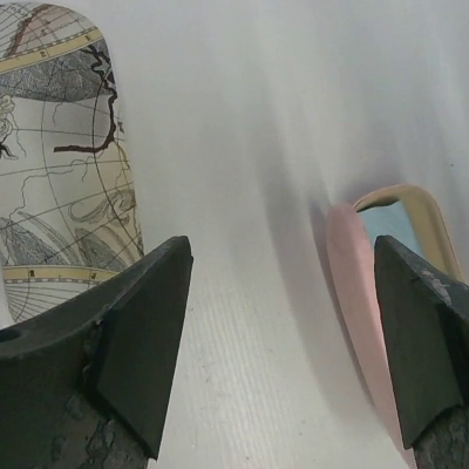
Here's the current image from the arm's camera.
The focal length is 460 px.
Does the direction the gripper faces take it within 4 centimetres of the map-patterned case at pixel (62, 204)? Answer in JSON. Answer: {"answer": false}
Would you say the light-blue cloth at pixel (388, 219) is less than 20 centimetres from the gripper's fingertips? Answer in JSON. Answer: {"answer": true}
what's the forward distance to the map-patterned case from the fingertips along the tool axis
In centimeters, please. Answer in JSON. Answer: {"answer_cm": 4.0}
